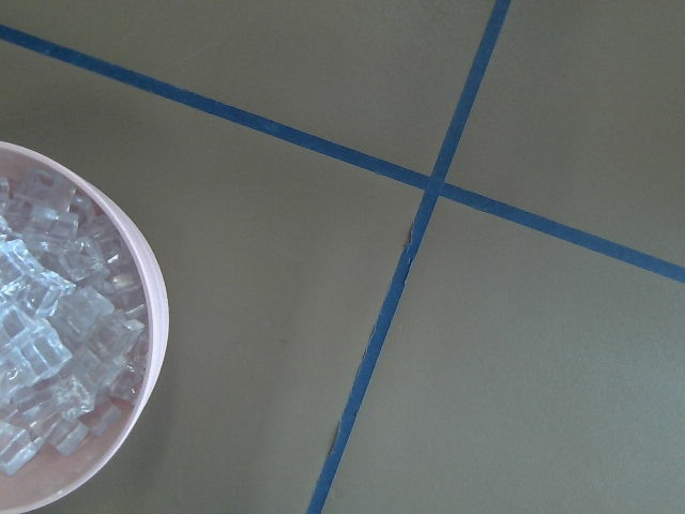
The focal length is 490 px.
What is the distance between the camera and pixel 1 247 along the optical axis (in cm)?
29.6

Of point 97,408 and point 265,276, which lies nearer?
point 97,408

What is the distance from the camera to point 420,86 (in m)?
0.345

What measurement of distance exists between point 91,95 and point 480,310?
314 millimetres

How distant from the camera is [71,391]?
0.295 m

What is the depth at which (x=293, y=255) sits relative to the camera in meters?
0.351

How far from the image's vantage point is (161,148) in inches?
13.78

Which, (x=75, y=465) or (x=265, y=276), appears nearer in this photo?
(x=75, y=465)

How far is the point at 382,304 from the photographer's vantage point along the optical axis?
35.1 centimetres

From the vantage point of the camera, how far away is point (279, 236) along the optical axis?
35.0 centimetres

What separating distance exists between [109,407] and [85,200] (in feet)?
0.413

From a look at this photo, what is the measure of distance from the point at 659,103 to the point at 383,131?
0.629 feet

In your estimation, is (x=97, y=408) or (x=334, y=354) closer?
(x=97, y=408)

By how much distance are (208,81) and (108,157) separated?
0.089m

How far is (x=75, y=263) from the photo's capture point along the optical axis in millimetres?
297

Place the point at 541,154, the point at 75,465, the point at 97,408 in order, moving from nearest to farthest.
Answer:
the point at 75,465
the point at 97,408
the point at 541,154

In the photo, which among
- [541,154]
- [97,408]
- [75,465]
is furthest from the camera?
[541,154]

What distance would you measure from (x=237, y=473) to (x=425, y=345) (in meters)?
0.164

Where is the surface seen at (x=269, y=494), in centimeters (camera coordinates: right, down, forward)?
(-5.4, 17.2, 35.7)

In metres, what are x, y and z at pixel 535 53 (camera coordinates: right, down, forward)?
(0.133, -0.140, 0.342)

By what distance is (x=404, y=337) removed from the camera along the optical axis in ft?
1.152

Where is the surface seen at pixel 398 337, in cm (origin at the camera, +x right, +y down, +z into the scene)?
(3.9, 5.9, 35.1)

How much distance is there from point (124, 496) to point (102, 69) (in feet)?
1.010
